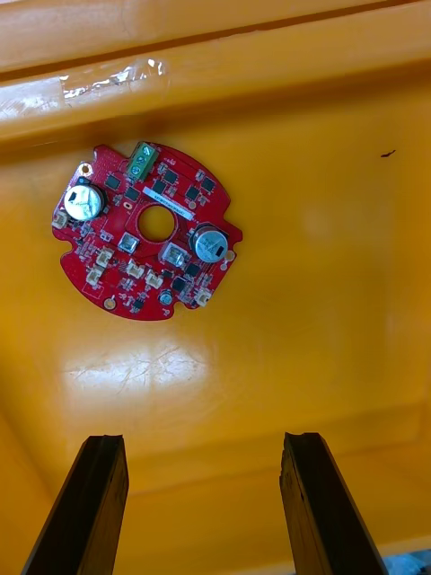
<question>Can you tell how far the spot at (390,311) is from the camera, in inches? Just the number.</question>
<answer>8.9</answer>
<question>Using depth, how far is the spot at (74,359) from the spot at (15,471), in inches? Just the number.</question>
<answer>3.8</answer>
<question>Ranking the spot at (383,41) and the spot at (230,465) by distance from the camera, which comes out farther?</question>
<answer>spot at (230,465)</answer>
